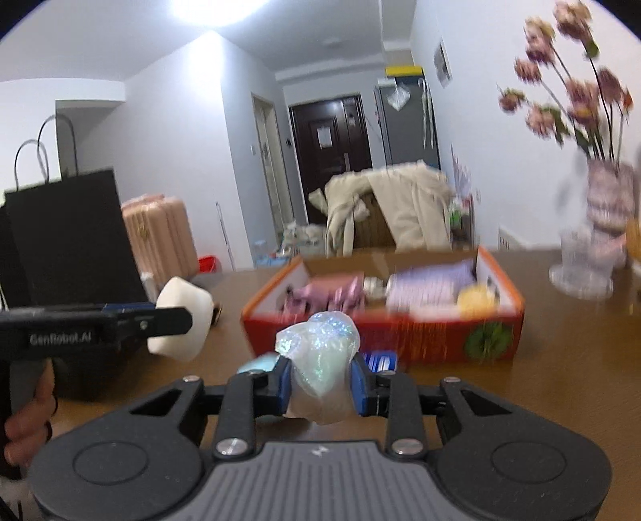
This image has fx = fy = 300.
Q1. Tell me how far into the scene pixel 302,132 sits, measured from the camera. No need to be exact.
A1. I'd estimate 436 centimetres.

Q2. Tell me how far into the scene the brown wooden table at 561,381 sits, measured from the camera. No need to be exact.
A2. I'd estimate 23 centimetres.

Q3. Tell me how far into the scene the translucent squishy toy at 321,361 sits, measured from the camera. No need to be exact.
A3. I'd estimate 13 centimetres.

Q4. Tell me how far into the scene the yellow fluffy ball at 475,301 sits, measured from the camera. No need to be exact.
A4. I'd estimate 32 centimetres.

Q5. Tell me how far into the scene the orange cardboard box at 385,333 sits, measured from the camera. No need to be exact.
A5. I'd estimate 31 centimetres.

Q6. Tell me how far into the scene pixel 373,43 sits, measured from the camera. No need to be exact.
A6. I'd estimate 295 centimetres.

